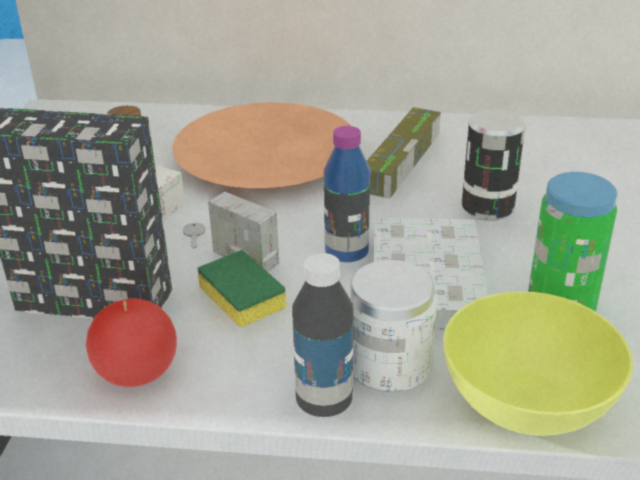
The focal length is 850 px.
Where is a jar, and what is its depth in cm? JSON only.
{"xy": [574, 237], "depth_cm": 81.2}
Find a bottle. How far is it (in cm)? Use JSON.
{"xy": [323, 339], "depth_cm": 72.5}
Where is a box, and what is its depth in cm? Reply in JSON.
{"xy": [402, 150], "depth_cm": 112.6}
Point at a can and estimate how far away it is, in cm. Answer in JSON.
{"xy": [492, 164], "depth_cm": 100.0}
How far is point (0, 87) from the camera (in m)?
3.03
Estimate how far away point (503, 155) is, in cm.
99.3
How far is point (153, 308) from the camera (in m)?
0.80
